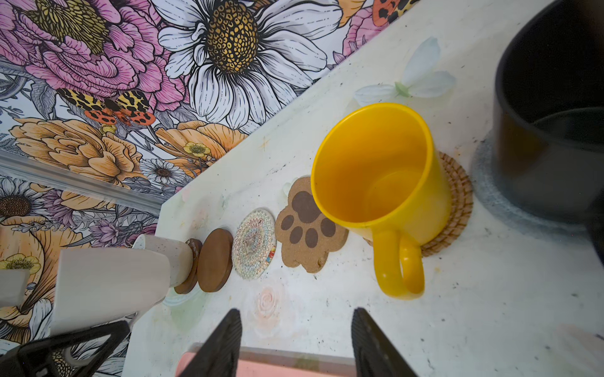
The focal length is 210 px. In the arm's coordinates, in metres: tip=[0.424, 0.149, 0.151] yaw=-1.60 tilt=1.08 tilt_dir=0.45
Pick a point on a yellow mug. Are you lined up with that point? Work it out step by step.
Yellow mug: at (374, 142)
Going straight down, the gripper lands at: (395, 311)
Offset right in the picture ≈ 0.030 m (measured in the arm's xy plane; from this camera angle, the point appears left of the landing spot)
Offset up in the picture ≈ 0.118 m
Picture right, in the arm's axes = (cos(yaw), sin(yaw)) = (cos(-1.60), sin(-1.60)) = (-0.029, -1.000)
Picture up, in the arm's axes = (-sin(yaw), cos(yaw)) = (1.000, -0.029)
Move = offset right × picture right + offset up × picture up = 0.030 × (-0.029, -1.000) + 0.118 × (1.000, -0.029) = (0.117, -0.033) m
Goal = tip + move = (0.424, 0.149) + (0.117, -0.033) = (0.541, 0.116) m
Distance to move = √(0.117² + (-0.033)²) = 0.122 m
Lined up (within 0.02 m)? 0.122 ≥ 0.02, so no
